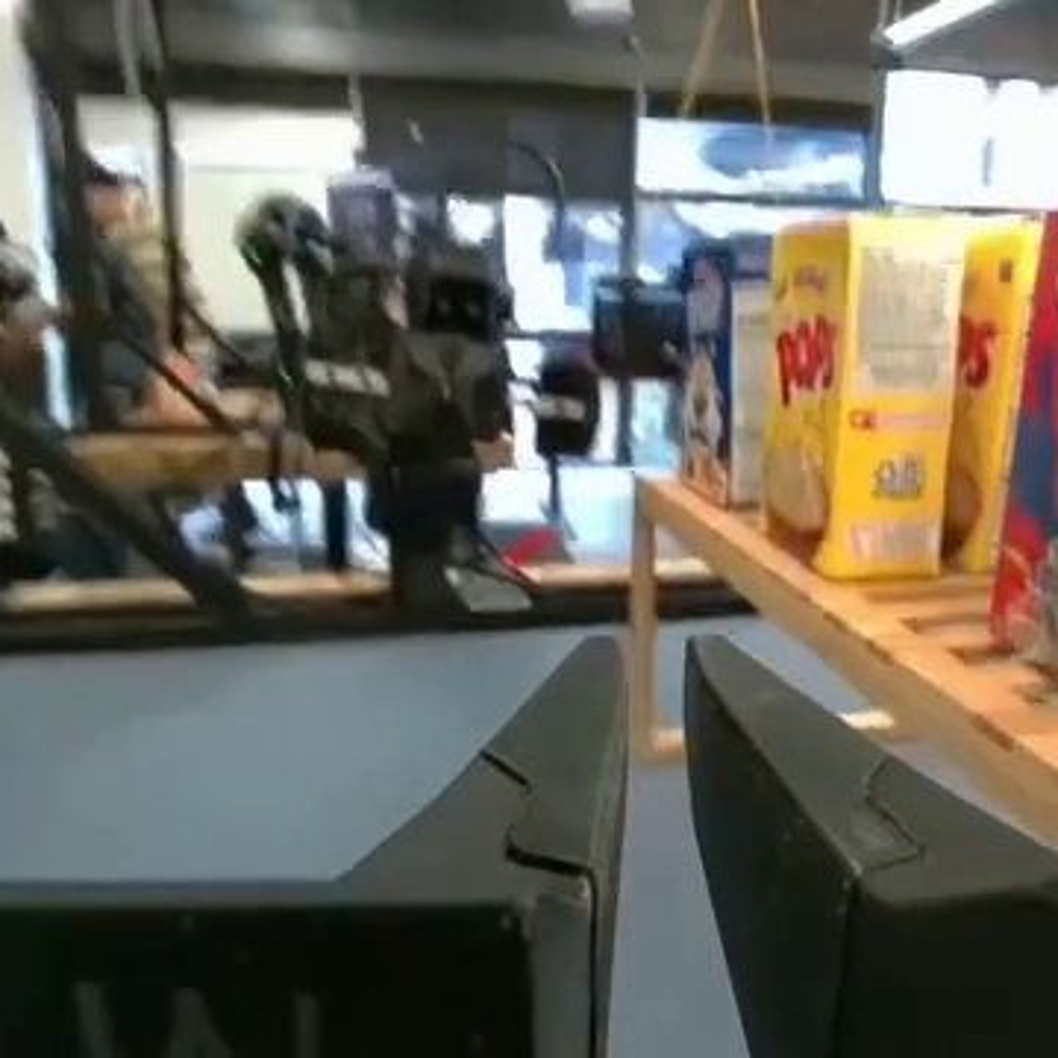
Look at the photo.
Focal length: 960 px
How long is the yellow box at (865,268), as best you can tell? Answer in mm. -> 119 millimetres.
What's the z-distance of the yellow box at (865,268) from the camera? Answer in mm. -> 305 millimetres.
